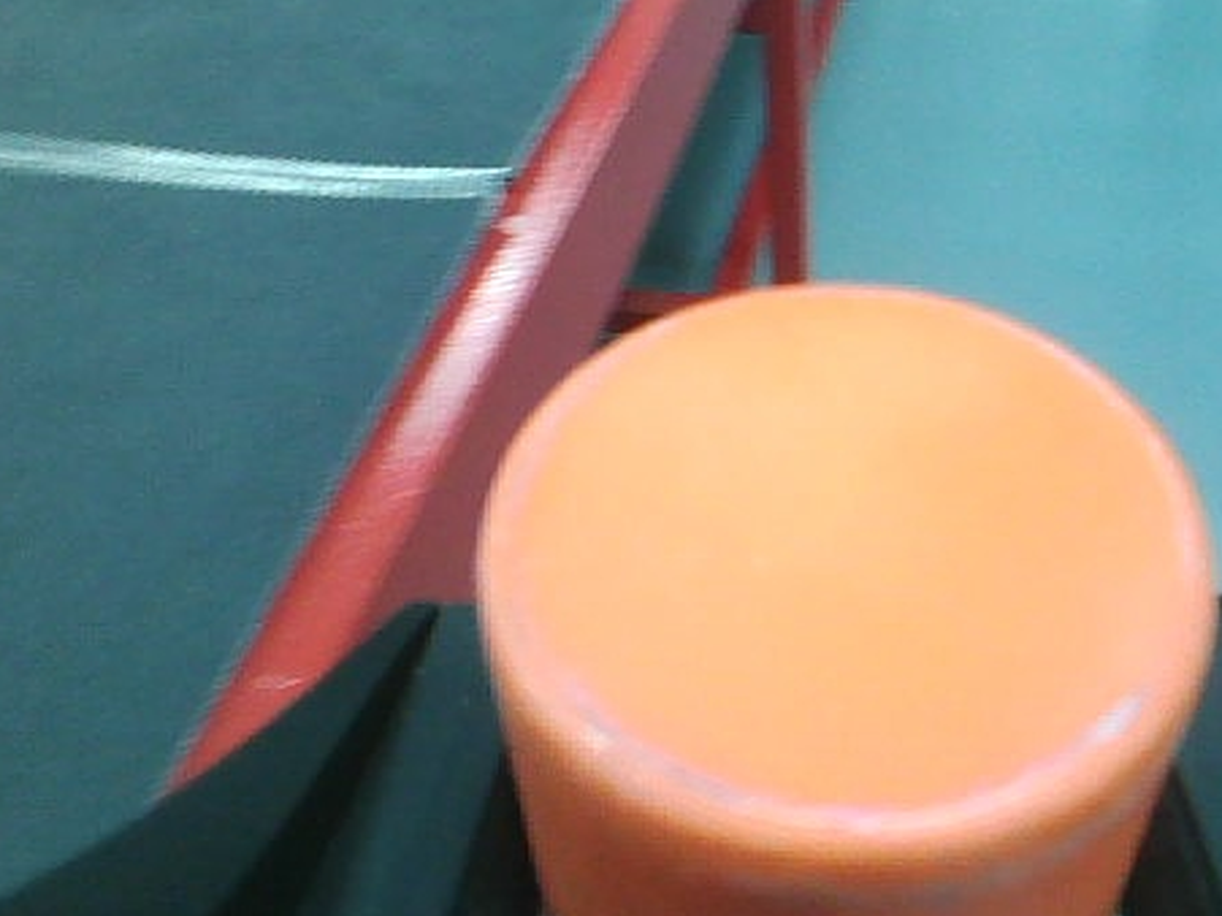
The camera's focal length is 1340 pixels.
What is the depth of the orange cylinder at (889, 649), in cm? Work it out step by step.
Actual span ≈ 4.5 cm
Opposite edges: (486, 649), (1209, 649)
Span in pixels = 1209 − 486 = 723 px
Depth = focal length × actual span / span in pixels = 1340 × 4.5 / 723 = 8.3 cm
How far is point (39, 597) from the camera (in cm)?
49.3
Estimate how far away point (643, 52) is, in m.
0.795
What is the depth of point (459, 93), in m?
0.749
